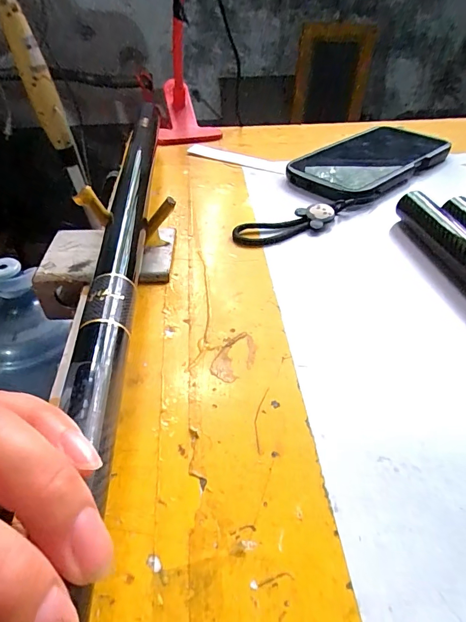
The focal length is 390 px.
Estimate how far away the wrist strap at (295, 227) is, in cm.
28.0
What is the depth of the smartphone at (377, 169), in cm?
36.0
